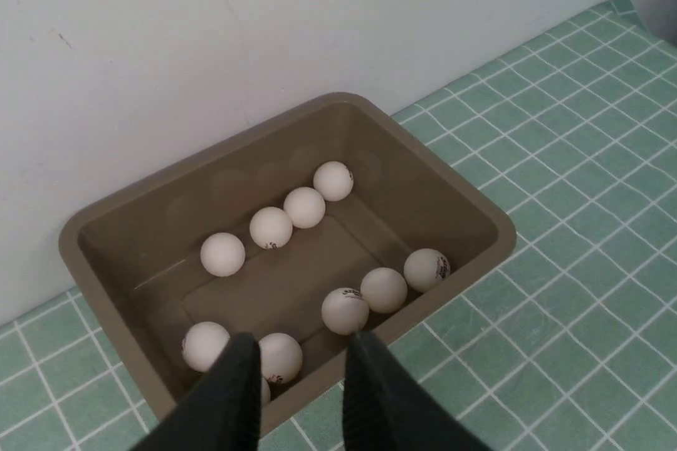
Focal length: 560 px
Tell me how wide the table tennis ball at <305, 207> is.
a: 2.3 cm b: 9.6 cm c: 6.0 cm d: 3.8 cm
d
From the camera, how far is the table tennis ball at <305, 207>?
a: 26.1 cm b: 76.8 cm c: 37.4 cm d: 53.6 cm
d
